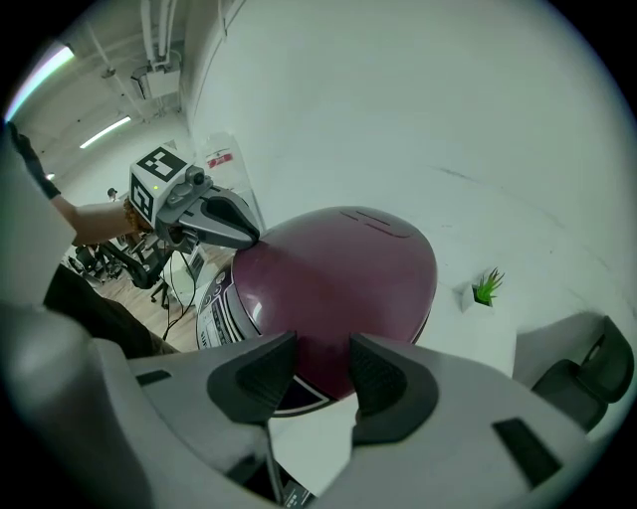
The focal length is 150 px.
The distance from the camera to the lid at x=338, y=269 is 124 mm.
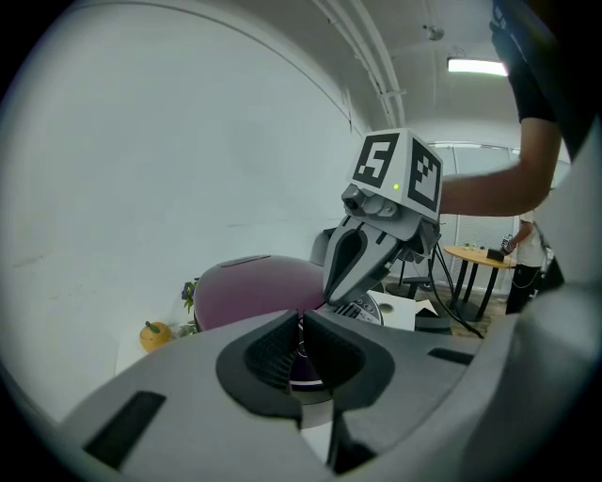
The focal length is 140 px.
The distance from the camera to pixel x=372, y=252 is 134 mm.
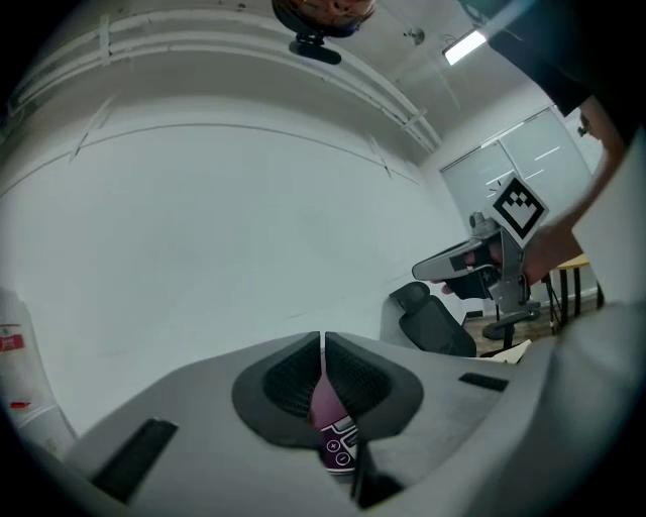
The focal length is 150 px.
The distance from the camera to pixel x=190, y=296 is 431 mm.
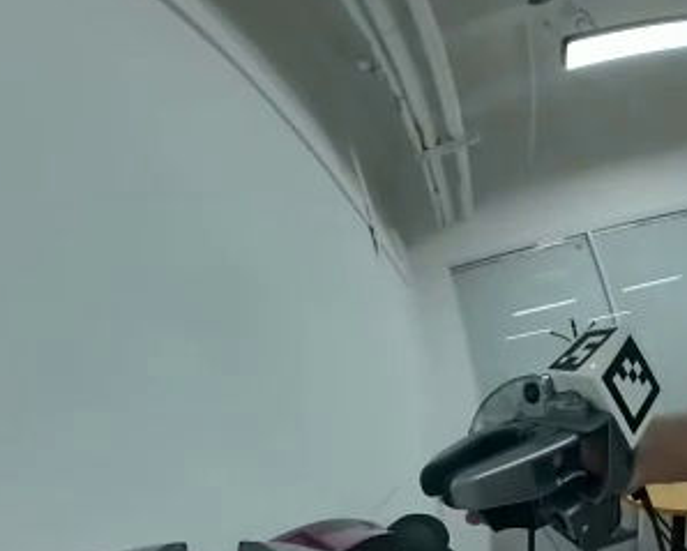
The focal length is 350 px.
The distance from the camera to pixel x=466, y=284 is 2943 mm.
